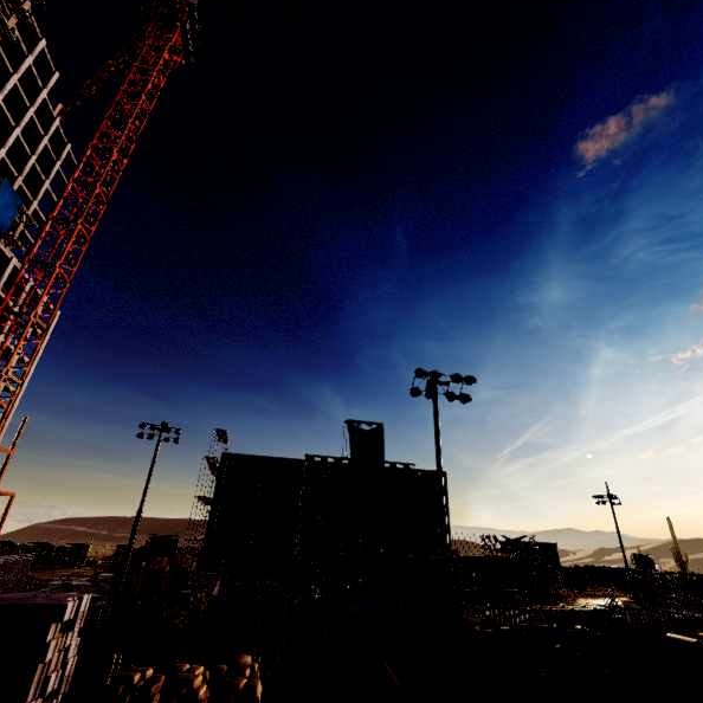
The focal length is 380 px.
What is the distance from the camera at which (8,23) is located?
4258 centimetres

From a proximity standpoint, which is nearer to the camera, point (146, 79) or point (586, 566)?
point (146, 79)

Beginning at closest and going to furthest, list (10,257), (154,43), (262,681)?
(262,681) < (10,257) < (154,43)

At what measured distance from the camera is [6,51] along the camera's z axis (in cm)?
4611

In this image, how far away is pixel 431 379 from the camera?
1617cm

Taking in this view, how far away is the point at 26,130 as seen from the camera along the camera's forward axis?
51062mm

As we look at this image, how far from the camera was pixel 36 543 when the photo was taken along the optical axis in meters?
52.7

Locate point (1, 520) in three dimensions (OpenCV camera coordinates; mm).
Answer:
(-38815, 18774, 43596)

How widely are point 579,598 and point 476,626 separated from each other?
41111 millimetres

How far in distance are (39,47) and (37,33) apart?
66.9 inches

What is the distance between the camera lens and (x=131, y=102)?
43394mm

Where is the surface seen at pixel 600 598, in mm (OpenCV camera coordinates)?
(26597, 26106, 40026)

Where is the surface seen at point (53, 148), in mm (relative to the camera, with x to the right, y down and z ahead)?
(-44748, -30777, 57798)

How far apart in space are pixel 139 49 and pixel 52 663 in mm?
85188

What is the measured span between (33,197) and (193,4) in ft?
112

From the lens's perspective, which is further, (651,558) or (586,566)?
(586,566)

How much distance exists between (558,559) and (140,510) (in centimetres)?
4871

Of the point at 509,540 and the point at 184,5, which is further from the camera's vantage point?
the point at 184,5

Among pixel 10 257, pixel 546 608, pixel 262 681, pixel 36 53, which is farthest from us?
pixel 36 53

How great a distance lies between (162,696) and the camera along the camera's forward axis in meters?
9.36

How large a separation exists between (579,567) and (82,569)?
65.2 metres

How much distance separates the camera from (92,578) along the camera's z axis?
134ft

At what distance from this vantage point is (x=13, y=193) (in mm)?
45221
